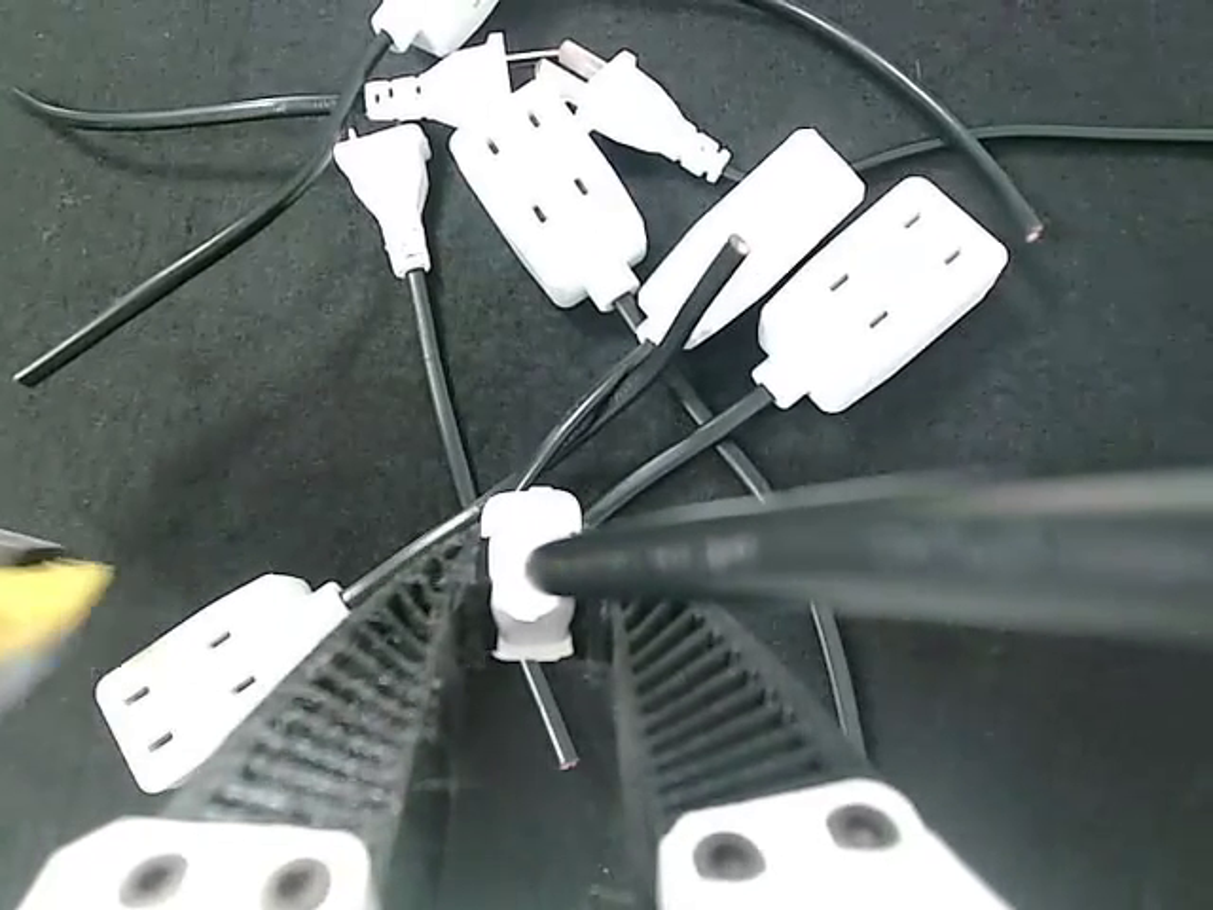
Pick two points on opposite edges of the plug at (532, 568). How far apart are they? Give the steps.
Physical span ≈ 2.6 cm
Opposite edges: (532, 488), (532, 660)
Apparent span = 660 − 488 = 172 px
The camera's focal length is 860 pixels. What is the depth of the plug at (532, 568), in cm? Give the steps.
Distance from the camera = focal length × physical span / apparent span = 860 × 2.6 / 172 = 13.0 cm
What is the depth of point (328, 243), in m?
0.236
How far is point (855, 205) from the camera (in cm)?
19.3
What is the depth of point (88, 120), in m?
0.264
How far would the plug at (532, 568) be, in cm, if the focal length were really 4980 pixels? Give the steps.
Distance from the camera = focal length × physical span / apparent span = 4980 × 2.6 / 172 = 75.3 cm
